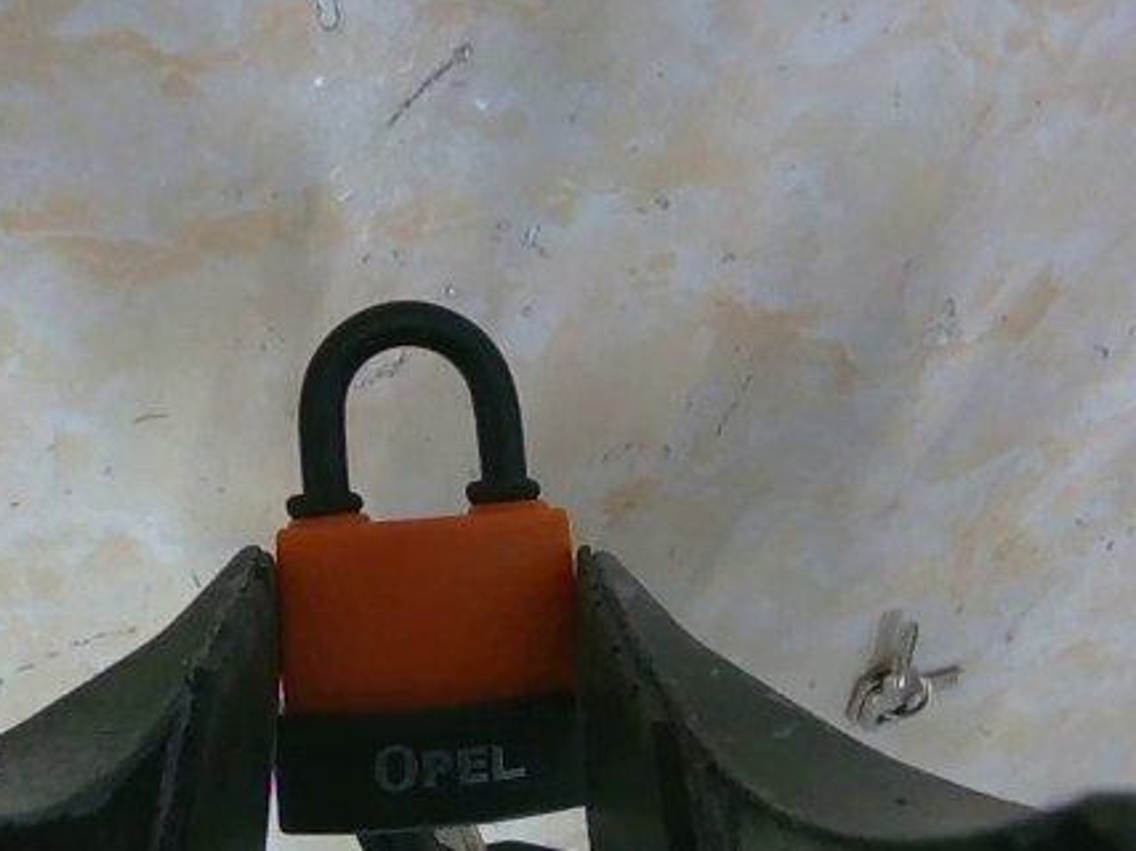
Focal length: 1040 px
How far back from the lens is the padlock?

Judging by eye, the padlock is 0.142 metres from the camera.

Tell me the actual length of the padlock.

The overall length of the padlock works out to 0.072 metres.

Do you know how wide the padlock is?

The padlock is approximately 0.041 metres in width.

